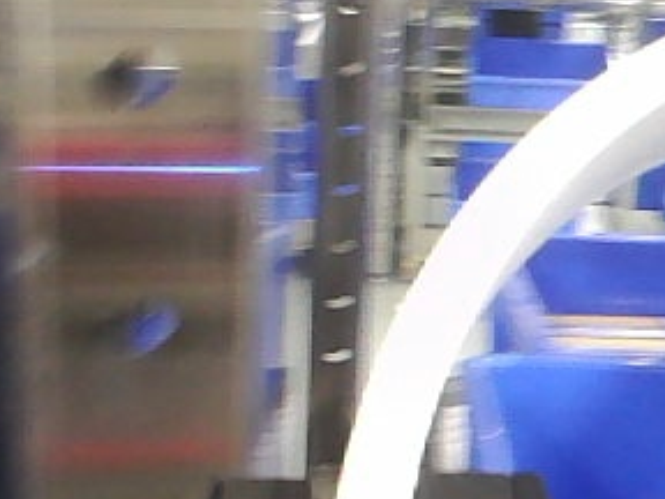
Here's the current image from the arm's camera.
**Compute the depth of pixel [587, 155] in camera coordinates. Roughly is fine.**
107 millimetres

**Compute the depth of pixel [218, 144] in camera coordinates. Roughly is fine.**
216 millimetres

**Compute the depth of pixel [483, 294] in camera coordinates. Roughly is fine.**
112 millimetres

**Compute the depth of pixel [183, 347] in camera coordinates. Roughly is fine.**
229 millimetres

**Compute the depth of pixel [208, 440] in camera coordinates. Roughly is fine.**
256 millimetres

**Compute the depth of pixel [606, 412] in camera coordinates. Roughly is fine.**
616 millimetres

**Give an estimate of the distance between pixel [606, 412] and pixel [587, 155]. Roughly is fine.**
533 millimetres

